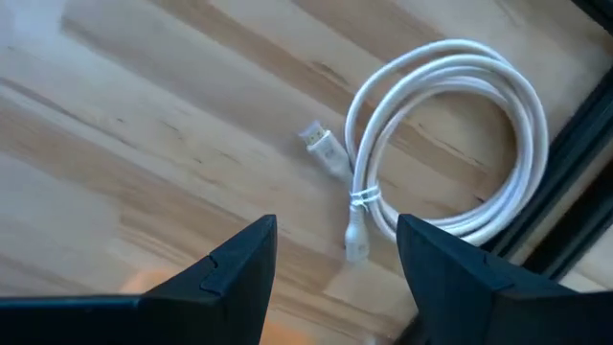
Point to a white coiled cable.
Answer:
(458,50)

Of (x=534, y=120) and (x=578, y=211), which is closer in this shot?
(x=534, y=120)

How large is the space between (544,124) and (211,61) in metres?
0.239

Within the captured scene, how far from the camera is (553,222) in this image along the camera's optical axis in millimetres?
263

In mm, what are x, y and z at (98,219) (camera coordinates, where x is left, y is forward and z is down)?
(160, 228, 35)

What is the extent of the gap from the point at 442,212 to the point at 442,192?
0.018 metres

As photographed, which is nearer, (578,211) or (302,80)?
(302,80)

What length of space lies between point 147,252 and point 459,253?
0.238 m

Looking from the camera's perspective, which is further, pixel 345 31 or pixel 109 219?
pixel 109 219

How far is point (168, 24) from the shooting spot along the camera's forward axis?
193 mm

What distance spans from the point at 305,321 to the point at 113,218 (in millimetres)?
179

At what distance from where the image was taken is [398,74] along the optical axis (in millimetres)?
218

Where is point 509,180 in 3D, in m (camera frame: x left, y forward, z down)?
(-0.153, 0.241, 0.006)

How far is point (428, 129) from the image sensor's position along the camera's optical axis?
23.3 cm

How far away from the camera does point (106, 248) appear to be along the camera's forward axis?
23.6 centimetres

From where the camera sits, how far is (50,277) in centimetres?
23.9

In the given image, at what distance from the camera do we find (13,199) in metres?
0.217

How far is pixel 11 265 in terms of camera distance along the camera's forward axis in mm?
233
